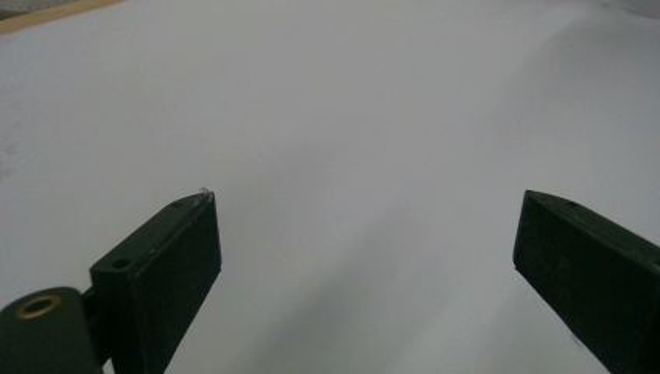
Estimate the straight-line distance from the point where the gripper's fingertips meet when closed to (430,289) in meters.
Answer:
0.068

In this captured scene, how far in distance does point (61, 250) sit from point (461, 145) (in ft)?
0.750

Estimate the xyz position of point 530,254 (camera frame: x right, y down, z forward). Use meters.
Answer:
(0.054, 0.018, 0.090)

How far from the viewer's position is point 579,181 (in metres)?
0.195

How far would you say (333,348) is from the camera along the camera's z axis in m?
0.139

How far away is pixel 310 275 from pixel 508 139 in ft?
0.505

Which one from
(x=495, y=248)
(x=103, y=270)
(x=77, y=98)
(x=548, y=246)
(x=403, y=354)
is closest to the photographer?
(x=103, y=270)

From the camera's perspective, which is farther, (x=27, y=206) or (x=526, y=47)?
(x=526, y=47)

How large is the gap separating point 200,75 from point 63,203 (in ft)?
0.423

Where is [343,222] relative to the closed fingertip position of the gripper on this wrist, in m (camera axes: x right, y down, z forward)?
(-0.003, 0.011, 0.064)

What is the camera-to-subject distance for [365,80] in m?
0.255

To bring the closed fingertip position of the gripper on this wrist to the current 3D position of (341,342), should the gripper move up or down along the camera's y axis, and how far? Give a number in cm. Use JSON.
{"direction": "down", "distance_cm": 5.7}

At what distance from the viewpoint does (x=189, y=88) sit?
0.249 m

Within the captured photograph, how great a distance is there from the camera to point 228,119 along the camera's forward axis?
22.7cm

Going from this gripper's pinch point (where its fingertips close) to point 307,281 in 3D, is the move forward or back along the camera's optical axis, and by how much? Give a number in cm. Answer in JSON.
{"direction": "forward", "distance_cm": 4.4}

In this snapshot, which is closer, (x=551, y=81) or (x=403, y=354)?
(x=403, y=354)

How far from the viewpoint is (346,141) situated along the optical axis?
215 millimetres

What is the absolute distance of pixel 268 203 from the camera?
0.185 m

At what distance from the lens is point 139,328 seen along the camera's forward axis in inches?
2.45

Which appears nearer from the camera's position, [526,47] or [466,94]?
[466,94]

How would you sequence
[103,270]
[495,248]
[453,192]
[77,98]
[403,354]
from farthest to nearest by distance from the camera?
[77,98] → [453,192] → [495,248] → [403,354] → [103,270]

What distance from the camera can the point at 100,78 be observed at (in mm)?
255

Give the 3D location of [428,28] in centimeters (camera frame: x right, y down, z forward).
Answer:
(8.9, -14.3, 30.5)

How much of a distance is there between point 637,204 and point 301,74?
0.746 feet

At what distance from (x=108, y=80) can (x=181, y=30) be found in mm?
83

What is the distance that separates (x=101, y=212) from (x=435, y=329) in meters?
0.178

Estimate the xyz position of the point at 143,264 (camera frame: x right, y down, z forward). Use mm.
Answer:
(-35, 14, 63)
